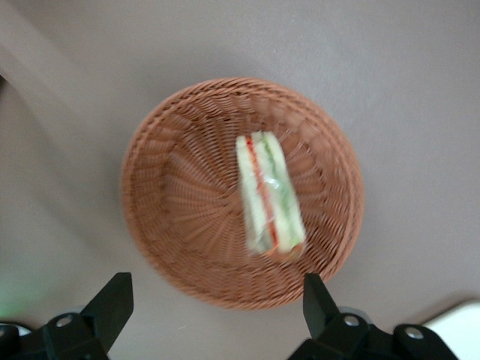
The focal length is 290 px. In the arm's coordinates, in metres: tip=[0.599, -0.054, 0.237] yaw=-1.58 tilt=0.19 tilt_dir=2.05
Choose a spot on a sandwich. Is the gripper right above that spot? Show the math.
Sandwich: pixel (269, 191)
Spot straight below the gripper: (252, 199)
Offset right in the picture ≈ 0.016 m
Offset up in the picture ≈ 0.007 m
Picture right, in the arm's axes = (cos(yaw), sin(yaw)) = (cos(-1.58), sin(-1.58)) = (-0.009, -1.000)
Picture up, in the arm's axes = (-sin(yaw), cos(yaw)) = (1.000, -0.009)
Move = offset right · picture right + offset up · picture up = 0.016 · (-0.009, -1.000) + 0.007 · (1.000, -0.009) = (0.007, -0.016) m
New position = tip + move = (0.599, -0.054) + (0.007, -0.016) = (0.606, -0.070) m
Distance to move = √(0.007² + (-0.016)²) = 0.017 m
Lined up (within 0.02 m)? 0.017 < 0.02, so yes
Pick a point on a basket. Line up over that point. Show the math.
Basket: pixel (166, 188)
Spot straight below the gripper: (252, 199)
Offset right in the picture ≈ -0.130 m
Offset up in the picture ≈ -0.014 m (measured in the arm's xy plane; from this camera angle, the point appears above the landing spot)
Picture right, in the arm's axes = (cos(yaw), sin(yaw)) = (cos(-1.58), sin(-1.58)) = (-0.009, -1.000)
Picture up, in the arm's axes = (-sin(yaw), cos(yaw)) = (1.000, -0.009)
Move = offset right · picture right + offset up · picture up = -0.130 · (-0.009, -1.000) + (-0.014) · (1.000, -0.009) = (-0.013, 0.130) m
New position = tip + move = (0.599, -0.054) + (-0.013, 0.130) = (0.586, 0.076) m
Distance to move = √((-0.013)² + 0.130²) = 0.131 m
Lined up to begin with (within 0.02 m)? 0.131 ≥ 0.02, so no
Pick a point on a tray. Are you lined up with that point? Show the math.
Tray: pixel (459, 330)
Spot straight below the gripper: (252, 199)
Offset right in the picture ≈ 0.274 m
Offset up in the picture ≈ -0.210 m
Picture right, in the arm's axes = (cos(yaw), sin(yaw)) = (cos(-1.58), sin(-1.58)) = (-0.009, -1.000)
Picture up, in the arm's axes = (-sin(yaw), cos(yaw)) = (1.000, -0.009)
Move = offset right · picture right + offset up · picture up = 0.274 · (-0.009, -1.000) + (-0.210) · (1.000, -0.009) = (-0.212, -0.272) m
New position = tip + move = (0.599, -0.054) + (-0.212, -0.272) = (0.387, -0.326) m
Distance to move = √((-0.212)² + (-0.272)²) = 0.345 m
Lined up (within 0.02 m)? 0.345 ≥ 0.02, so no
